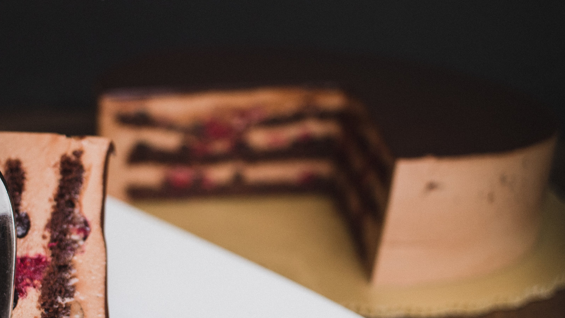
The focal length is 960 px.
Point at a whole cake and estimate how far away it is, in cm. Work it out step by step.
Position in the image: (347, 147)
Opposite edges: (101, 101), (544, 189)
Size in pixels = sqrt((544 - 101)^2 + (189 - 101)^2) = 452 px
True size: about 22.9 cm
Depth = focal length * true size / size in pixels = 960 * 22.9 / 452 = 48.6 cm
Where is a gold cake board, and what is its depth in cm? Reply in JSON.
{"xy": [343, 272], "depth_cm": 42.3}
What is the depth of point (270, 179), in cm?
53.2
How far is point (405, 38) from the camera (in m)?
0.590
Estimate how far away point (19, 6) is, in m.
0.566
